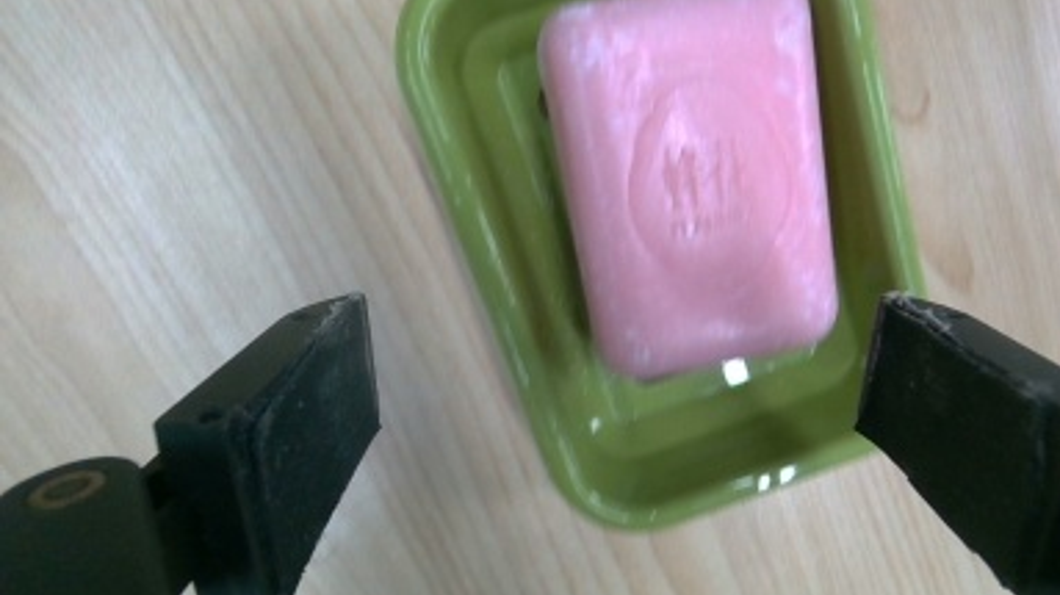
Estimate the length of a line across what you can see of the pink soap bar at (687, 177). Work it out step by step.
Actual size ≈ 5.1 cm
Endpoints: (569, 198), (820, 154)
Size in pixels = √((820 − 569)² + (198 − 154)²) = 255 px
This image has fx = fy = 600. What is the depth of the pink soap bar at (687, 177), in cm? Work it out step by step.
Distance from the camera = focal length × actual size ÷ size in pixels = 600 × 5.1 ÷ 255 = 12.0 cm
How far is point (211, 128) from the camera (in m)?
0.147
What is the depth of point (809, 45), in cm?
11.6
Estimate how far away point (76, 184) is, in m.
0.147
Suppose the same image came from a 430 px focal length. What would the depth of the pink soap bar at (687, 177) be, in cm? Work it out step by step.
Distance from the camera = focal length × actual size ÷ size in pixels = 430 × 5.1 ÷ 255 = 8.6 cm
